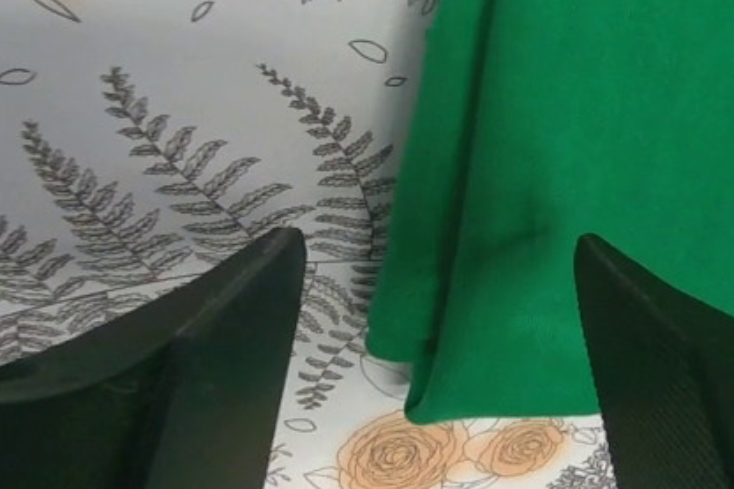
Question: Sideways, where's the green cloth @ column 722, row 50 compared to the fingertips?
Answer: right 63 mm

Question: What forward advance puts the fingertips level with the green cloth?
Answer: 35 mm

